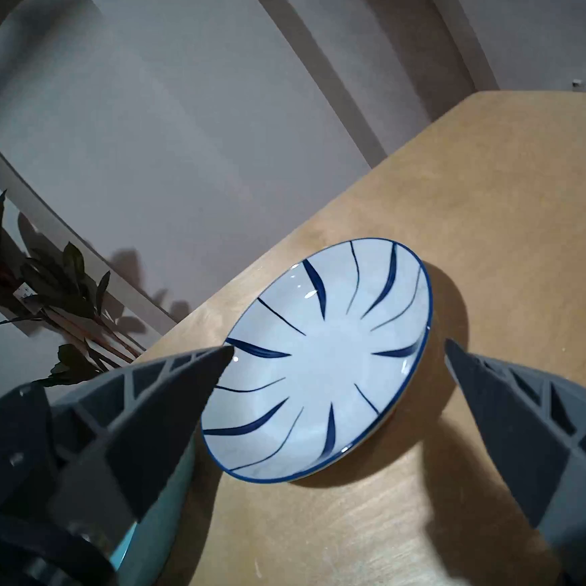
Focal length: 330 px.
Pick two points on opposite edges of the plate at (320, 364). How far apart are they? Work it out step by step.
Real size ≈ 18.7 cm
Edges: (232, 476), (402, 245)
Apparent size = √((402 - 232)² + (476 - 245)²) = 287 px
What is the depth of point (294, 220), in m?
1.535
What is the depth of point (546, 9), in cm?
143.1
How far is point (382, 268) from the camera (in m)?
0.259
